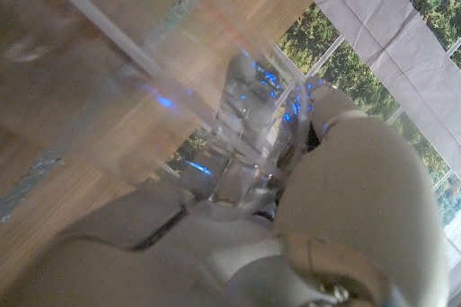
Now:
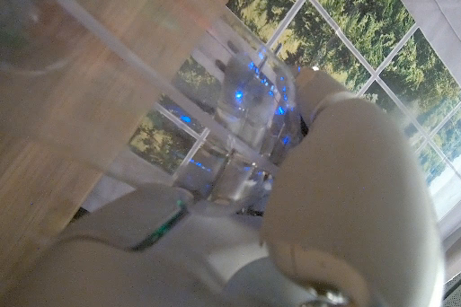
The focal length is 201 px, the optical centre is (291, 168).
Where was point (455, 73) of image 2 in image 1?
[439, 148]
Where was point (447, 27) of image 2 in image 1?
[428, 111]
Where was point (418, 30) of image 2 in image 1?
[403, 112]
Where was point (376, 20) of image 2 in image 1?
[366, 103]
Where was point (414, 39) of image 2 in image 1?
[400, 120]
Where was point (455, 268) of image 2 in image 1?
out of view
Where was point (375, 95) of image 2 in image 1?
hidden
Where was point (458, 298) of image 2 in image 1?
out of view
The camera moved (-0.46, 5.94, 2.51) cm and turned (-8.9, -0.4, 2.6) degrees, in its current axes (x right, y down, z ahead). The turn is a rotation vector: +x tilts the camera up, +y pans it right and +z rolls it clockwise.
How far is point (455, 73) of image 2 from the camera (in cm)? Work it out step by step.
In image 1: (439, 148)
Lens distortion: small, but non-square pixels can throw off triangulation
Estimated depth ≈ 43.6 cm
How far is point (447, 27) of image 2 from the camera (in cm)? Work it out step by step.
In image 1: (428, 111)
Lens distortion: small, but non-square pixels can throw off triangulation
Estimated depth ≈ 40.9 cm
